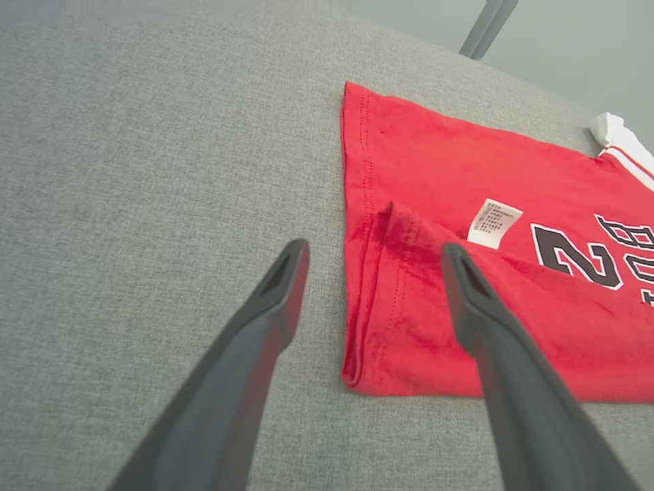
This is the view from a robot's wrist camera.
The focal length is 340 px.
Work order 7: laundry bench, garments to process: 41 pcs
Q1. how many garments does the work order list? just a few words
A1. 41 pcs

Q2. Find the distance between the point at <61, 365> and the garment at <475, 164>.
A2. 27.2 centimeters

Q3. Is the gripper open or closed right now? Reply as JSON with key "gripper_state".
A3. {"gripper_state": "open"}

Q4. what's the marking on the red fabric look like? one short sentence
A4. It has black lettering and a number outlined in white.

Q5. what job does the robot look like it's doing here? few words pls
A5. Folding a jersey or shirt

